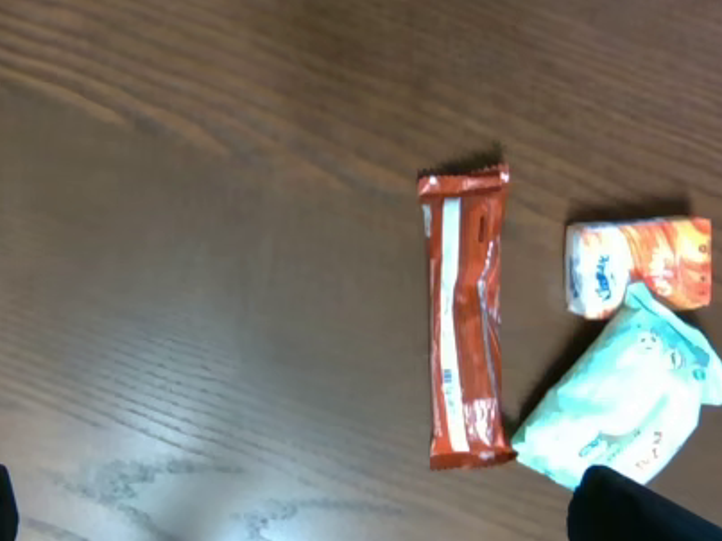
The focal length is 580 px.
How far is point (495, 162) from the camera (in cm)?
35.3
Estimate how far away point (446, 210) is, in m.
0.34
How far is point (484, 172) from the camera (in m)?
0.35
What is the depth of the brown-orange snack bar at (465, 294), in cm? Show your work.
Physical size: about 17.8 cm
Edge pixels: (463, 177), (468, 467)
Size in the image = sqrt((468 - 463)^2 + (467 - 177)^2) = 290 px
Depth = focal length * physical size / size in the image = 580 * 17.8 / 290 = 35.6 cm
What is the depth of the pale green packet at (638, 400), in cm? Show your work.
Physical size: about 11.5 cm
Edge pixels: (572, 487), (694, 328)
Size in the image = sqrt((694 - 572)^2 + (487 - 328)^2) = 200 px
Depth = focal length * physical size / size in the image = 580 * 11.5 / 200 = 33.4 cm
